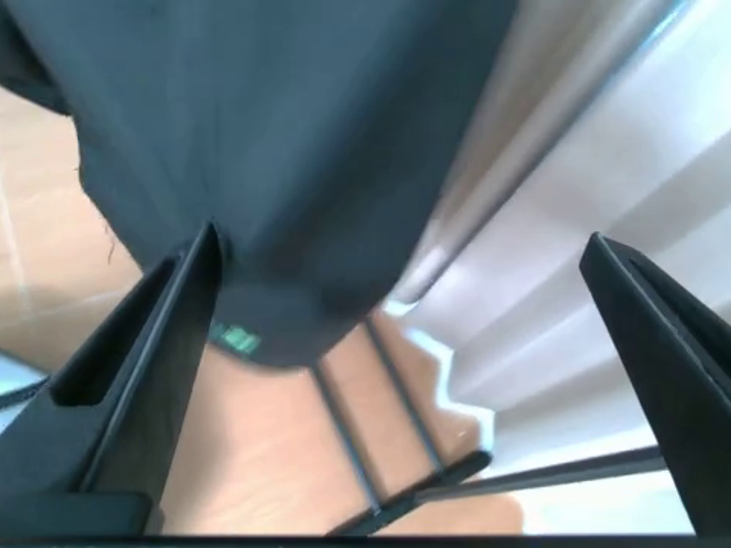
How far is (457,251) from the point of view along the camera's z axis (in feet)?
3.054

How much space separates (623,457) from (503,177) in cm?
46.2

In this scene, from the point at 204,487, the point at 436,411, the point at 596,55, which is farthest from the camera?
the point at 436,411

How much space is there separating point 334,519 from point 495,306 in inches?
21.49

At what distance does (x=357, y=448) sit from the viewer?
107.6 cm

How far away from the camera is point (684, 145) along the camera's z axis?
22.54 inches

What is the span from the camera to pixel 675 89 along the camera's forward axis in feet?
1.748

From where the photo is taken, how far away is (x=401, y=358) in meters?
1.204

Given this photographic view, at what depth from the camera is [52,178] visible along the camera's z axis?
46.00 inches

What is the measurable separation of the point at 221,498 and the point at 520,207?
78.7 centimetres

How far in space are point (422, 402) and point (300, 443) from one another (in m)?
0.302

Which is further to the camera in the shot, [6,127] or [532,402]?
[6,127]

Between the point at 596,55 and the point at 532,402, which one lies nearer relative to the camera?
the point at 596,55

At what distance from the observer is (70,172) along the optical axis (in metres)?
1.190

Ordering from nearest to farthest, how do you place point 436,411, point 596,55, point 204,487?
1. point 596,55
2. point 204,487
3. point 436,411

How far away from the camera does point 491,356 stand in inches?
37.65

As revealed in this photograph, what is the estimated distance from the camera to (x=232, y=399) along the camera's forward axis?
106.2 centimetres

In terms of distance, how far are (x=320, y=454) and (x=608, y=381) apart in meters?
0.597

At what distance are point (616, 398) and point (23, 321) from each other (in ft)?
3.733

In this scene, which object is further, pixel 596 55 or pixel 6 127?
pixel 6 127

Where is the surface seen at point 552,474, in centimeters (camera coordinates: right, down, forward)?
(22.3, 23.9, 58.2)

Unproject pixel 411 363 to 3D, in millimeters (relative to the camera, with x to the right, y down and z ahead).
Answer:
(116, 218, 1207)

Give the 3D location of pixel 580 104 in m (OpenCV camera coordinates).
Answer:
(0.282, -0.222, 0.638)
